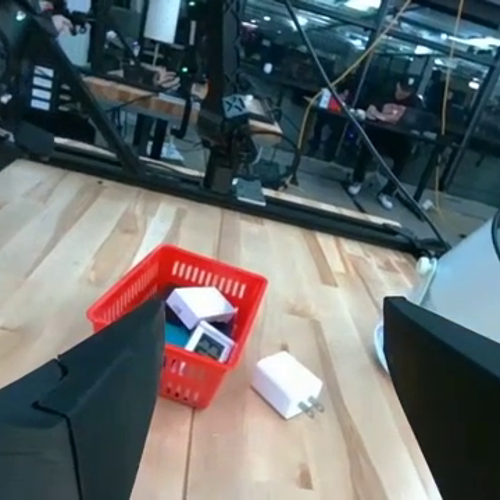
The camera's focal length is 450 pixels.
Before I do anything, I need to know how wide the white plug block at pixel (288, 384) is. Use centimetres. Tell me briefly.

4.2 centimeters, roughly.

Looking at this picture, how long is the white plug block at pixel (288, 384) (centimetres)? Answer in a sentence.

It's 5.9 centimeters long.

